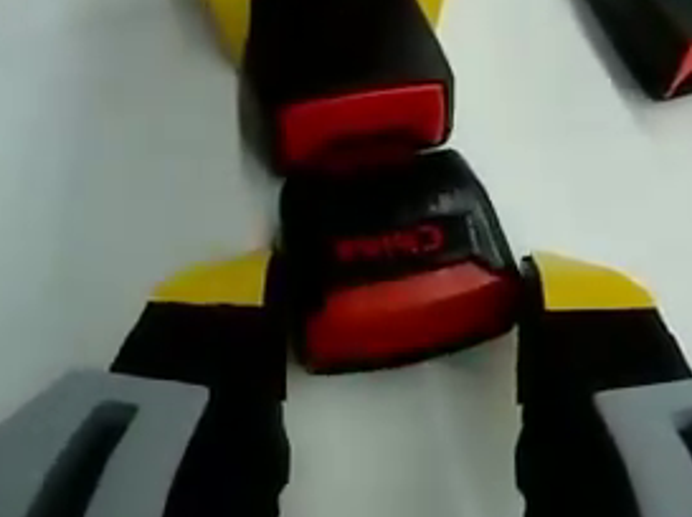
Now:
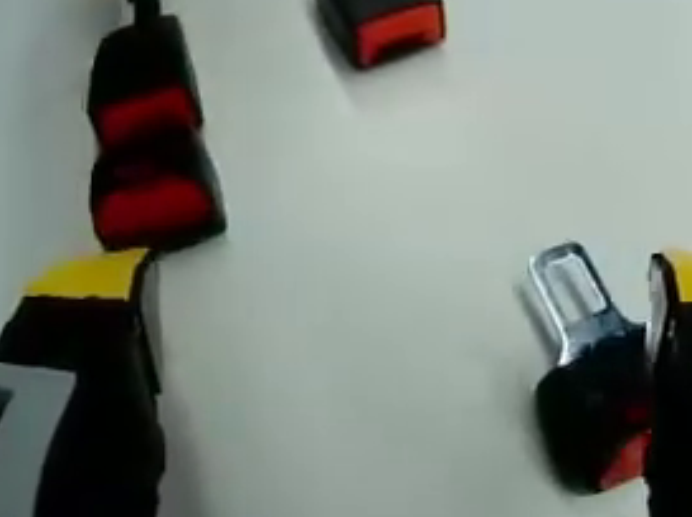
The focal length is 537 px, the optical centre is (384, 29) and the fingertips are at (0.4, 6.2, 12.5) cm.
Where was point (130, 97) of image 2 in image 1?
[338, 87]
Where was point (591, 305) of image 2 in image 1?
out of view
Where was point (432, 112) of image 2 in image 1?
out of view
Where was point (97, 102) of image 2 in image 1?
[269, 79]
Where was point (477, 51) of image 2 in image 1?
out of view
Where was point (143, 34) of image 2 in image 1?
out of view
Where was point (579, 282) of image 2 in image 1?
out of view
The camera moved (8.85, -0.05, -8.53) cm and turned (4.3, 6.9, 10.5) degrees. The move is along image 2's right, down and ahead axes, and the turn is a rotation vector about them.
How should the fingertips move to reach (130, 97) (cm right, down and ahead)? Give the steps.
Same point in image 1: (338, 87)
Lens distortion: too large to triangulate
Depth by eye ≈ 21.0 cm
Right of the camera ≈ -10.8 cm
Down from the camera ≈ 2.9 cm
Offset = (right, down, depth) − fingertips = (-10.8, 2.9, 21.0) − (0.4, 6.2, 12.5) = (-11.2, -3.3, 8.5) cm
Between the fingers? no
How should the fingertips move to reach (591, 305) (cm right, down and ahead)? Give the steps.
Same point in image 1: out of view, so can't triangulate
Depth by eye ≈ 15.4 cm
Right of the camera ≈ 7.0 cm
Down from the camera ≈ 9.3 cm
Offset = (right, down, depth) − fingertips = (7.0, 9.3, 15.4) − (0.4, 6.2, 12.5) = (6.6, 3.1, 2.9) cm
Between the fingers? no
